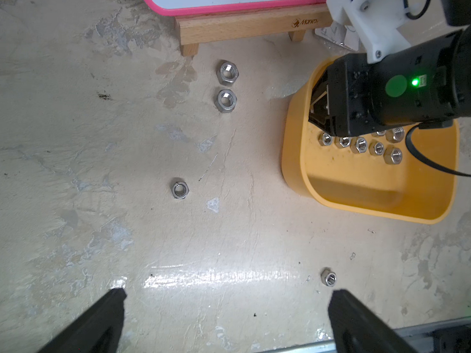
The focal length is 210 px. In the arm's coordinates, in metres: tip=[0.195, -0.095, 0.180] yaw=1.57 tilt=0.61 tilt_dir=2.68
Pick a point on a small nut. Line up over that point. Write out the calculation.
Small nut: at (360, 149)
Going straight down, the gripper lands at: (189, 233)
Offset right in the image ≈ 0.246 m
Offset up in the image ≈ 0.104 m
Image right, in the arm's axes = (cos(yaw), sin(yaw)) = (cos(1.57), sin(1.57)) = (0.001, 1.000)
Image up, in the arm's axes = (-sin(yaw), cos(yaw)) = (-1.000, 0.001)
Move = offset right × image right + offset up × image up = 0.246 × (0.001, 1.000) + 0.104 × (-1.000, 0.001) = (-0.104, 0.246) m
New position = tip + move = (0.195, -0.095) + (-0.104, 0.246) = (0.091, 0.151) m
Distance to move = √((-0.104)² + 0.246²) = 0.267 m
Already lined up (within 0.02 m)? 0.267 ≥ 0.02, so no
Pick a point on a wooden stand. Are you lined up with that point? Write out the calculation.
Wooden stand: at (199, 28)
Going straight down, the gripper lands at: (189, 233)
Offset right in the image ≈ 0.000 m
Offset up in the image ≈ 0.194 m
Image right, in the arm's axes = (cos(yaw), sin(yaw)) = (cos(1.57), sin(1.57)) = (0.001, 1.000)
Image up, in the arm's axes = (-sin(yaw), cos(yaw)) = (-1.000, 0.001)
Move = offset right × image right + offset up × image up = 0.000 × (0.001, 1.000) + 0.194 × (-1.000, 0.001) = (-0.194, 0.000) m
New position = tip + move = (0.195, -0.095) + (-0.194, 0.000) = (0.001, -0.095) m
Distance to move = √((-0.194)² + 0.000²) = 0.194 m
Lined up (within 0.02 m)? 0.194 ≥ 0.02, so no
